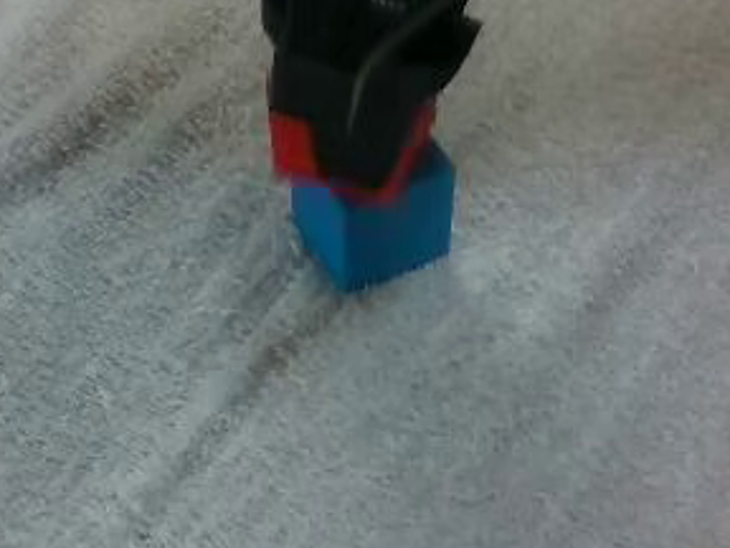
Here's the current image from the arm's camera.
Q: I'm trying to figure out how much farther back the surface at [196, 189] is than the surface at [429, 495]. Any idea? Use a full sentence.
A: Relative to the camera, the surface at [196, 189] is deeper than the surface at [429, 495] by 0.073 m.
Q: How far does the camera sit from the surface at [457, 409]? Use a full sentence.
A: The surface at [457, 409] has a depth from the camera of 0.424 m.
Q: How far does the surface at [138, 544] lie from the point of view of this shot? Use a full sentence.
A: Looking through the camera, the surface at [138, 544] is about 0.389 m away.
Q: need distance the surface at [457, 409] to the surface at [652, 272]
Reply in plain English.
A: Straight-line distance, the surface at [457, 409] to the surface at [652, 272]: 0.083 m.
Q: What distance is the surface at [292, 419] from the camera at? Use a full sentence.
A: In this image, the depth of the surface at [292, 419] is roughly 0.420 m.
Q: How far off is the surface at [652, 272] from whoever took this picture? Use a full sentence.
A: The camera sees the surface at [652, 272] at a depth of 0.466 m.
